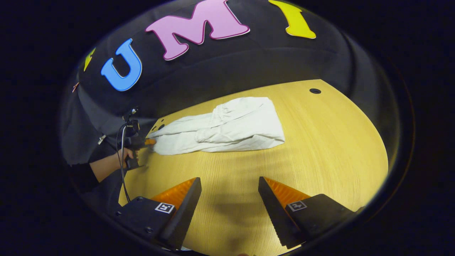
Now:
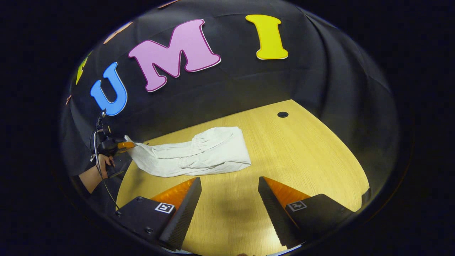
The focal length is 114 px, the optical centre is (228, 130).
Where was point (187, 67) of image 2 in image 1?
[212, 35]
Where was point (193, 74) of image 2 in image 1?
[219, 41]
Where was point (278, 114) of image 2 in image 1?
[311, 90]
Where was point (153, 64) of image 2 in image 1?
[173, 33]
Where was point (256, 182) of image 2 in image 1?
[291, 162]
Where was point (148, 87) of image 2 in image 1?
[166, 56]
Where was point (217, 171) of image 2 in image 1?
[242, 148]
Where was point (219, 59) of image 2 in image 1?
[248, 29]
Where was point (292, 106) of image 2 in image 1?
[322, 85]
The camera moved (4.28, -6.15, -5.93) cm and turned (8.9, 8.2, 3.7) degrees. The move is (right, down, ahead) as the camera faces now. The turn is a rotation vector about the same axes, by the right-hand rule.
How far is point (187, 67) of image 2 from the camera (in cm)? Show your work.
In image 1: (212, 35)
Lens distortion: too large to triangulate
Estimated depth ≈ 37.6 cm
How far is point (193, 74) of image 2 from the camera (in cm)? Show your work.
In image 1: (219, 41)
Lens distortion: too large to triangulate
Estimated depth ≈ 40.7 cm
